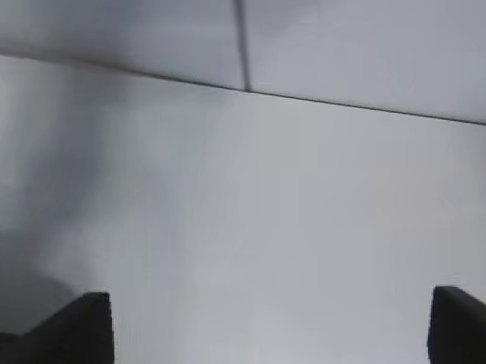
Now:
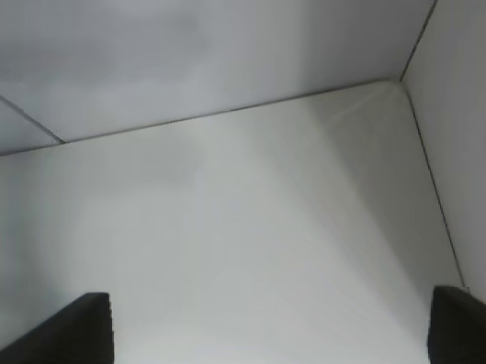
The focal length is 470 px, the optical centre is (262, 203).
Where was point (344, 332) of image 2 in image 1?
out of view
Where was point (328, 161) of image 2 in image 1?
out of view
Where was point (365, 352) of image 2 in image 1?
out of view
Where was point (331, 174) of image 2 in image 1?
out of view
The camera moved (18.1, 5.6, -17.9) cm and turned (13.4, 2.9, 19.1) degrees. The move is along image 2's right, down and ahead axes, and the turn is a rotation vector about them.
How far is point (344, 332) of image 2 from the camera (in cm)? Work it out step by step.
Match in image 1: out of view, so can't triangulate
Depth ≈ 50.4 cm
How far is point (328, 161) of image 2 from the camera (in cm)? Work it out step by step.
Match in image 1: out of view, so can't triangulate
Depth ≈ 57.8 cm
